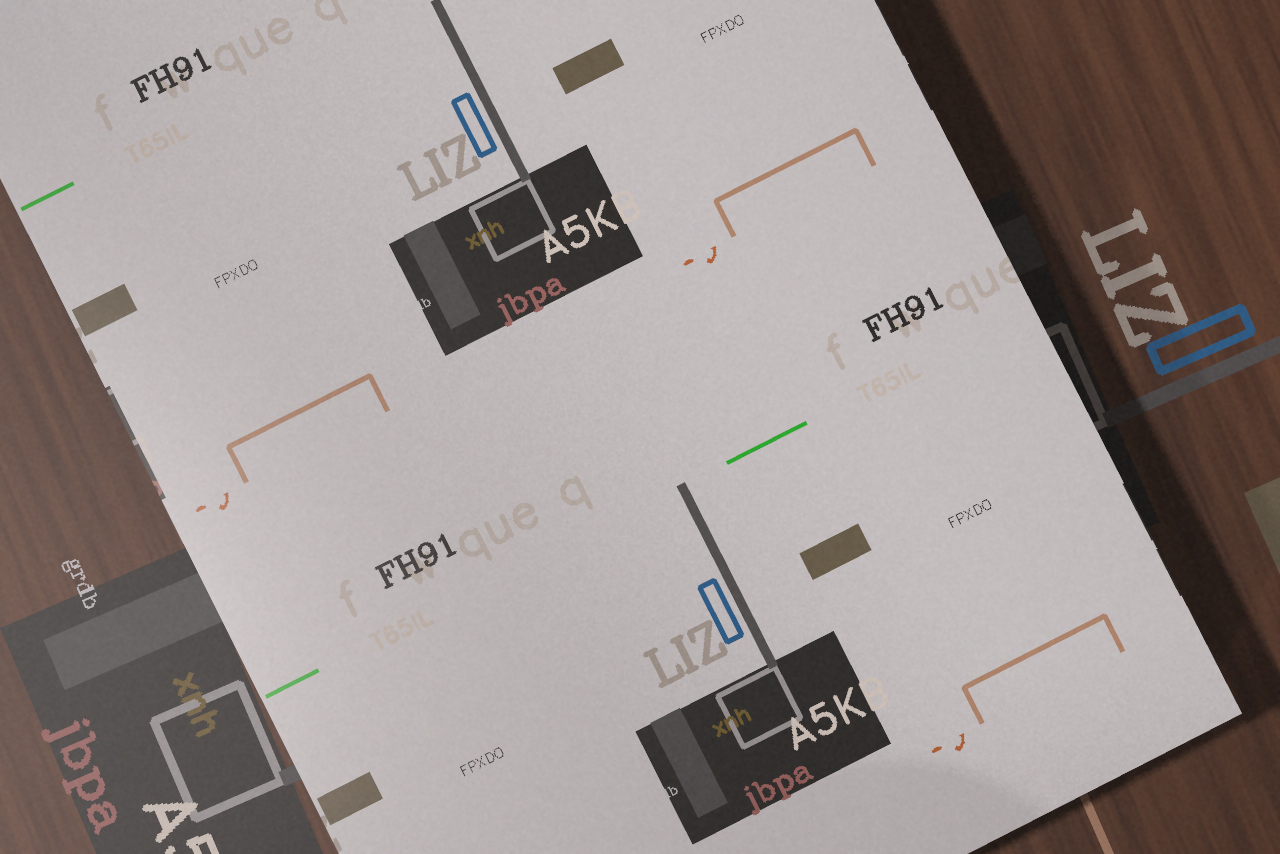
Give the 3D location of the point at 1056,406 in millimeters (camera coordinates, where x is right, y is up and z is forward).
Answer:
(78, 4, 657)

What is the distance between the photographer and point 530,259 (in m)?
0.658

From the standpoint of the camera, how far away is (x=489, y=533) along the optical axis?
655 millimetres

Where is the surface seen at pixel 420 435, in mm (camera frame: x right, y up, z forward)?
(-41, -2, 656)

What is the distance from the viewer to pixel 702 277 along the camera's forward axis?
0.658 metres

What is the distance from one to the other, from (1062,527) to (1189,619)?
1.14 inches

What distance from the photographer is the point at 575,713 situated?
65.4cm

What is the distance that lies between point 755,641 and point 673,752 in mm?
26

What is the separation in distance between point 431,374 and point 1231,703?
161 millimetres

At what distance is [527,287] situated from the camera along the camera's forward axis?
25.89 inches

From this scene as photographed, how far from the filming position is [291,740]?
2.144 ft

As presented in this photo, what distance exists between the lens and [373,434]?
656 millimetres

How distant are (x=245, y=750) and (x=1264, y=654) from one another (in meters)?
0.199

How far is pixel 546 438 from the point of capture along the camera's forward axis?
0.656 meters

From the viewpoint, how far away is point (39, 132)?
25.91 inches

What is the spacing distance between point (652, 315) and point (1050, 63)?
0.328 feet

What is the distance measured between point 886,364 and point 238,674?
14.1 cm

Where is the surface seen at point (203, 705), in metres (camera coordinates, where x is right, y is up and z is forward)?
(-0.085, -0.054, 0.687)
